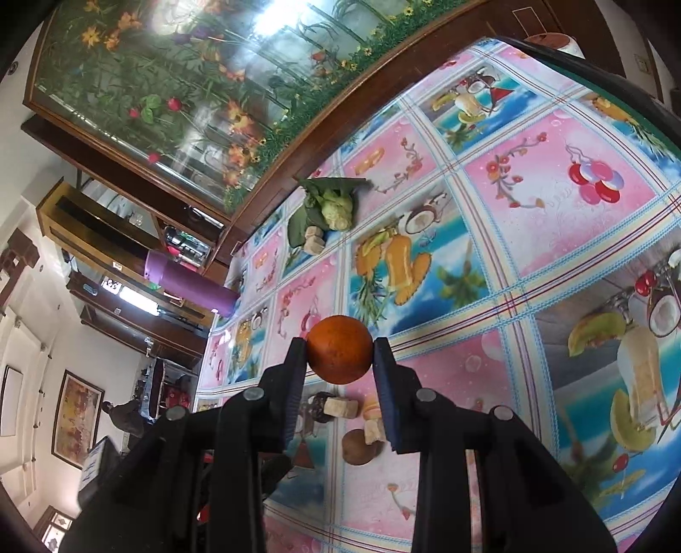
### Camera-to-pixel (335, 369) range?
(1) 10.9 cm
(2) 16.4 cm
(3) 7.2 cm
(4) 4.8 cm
(1)

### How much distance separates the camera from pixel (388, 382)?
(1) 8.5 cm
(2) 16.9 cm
(1)

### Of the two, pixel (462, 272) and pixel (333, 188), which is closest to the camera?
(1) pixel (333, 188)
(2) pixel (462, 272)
(2)

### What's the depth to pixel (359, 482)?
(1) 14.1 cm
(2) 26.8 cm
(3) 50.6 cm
(1)

